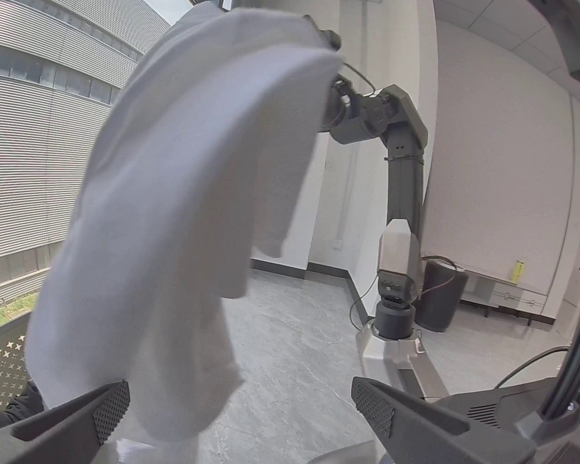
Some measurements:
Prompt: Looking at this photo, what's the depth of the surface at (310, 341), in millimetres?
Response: 1181 mm

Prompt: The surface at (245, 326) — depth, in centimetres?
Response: 117.2 cm

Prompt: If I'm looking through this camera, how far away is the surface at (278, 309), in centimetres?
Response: 145.6 cm

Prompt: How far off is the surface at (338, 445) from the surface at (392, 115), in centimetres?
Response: 88.9 cm

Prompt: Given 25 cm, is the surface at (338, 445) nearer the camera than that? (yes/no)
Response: no

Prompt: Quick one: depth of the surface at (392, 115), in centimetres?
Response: 39.4 cm

